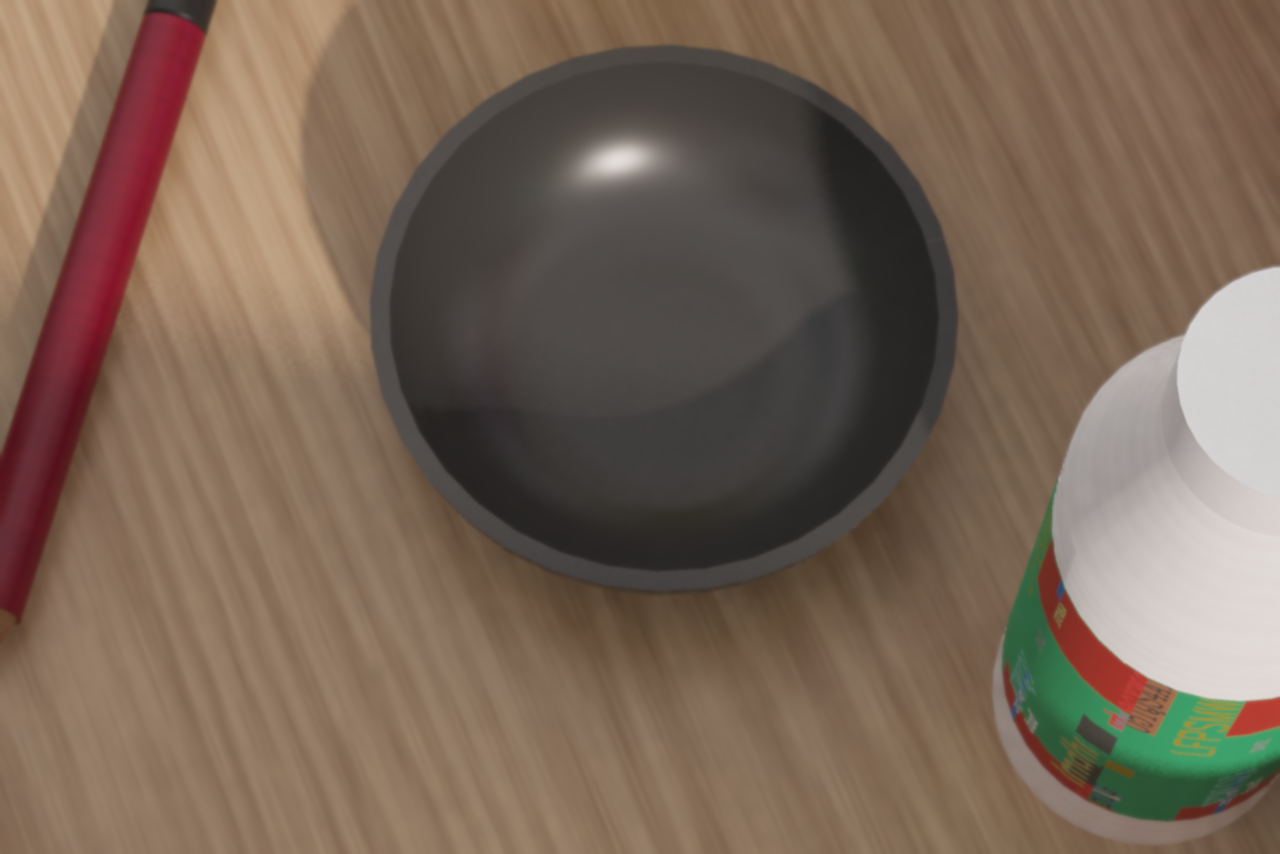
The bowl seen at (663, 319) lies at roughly 55.9cm from the camera.
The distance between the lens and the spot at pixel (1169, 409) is 42.2cm.
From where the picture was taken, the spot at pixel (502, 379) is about 55.5cm away.
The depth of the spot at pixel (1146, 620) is 44.6cm.
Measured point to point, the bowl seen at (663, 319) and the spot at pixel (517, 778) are 7.8cm apart.
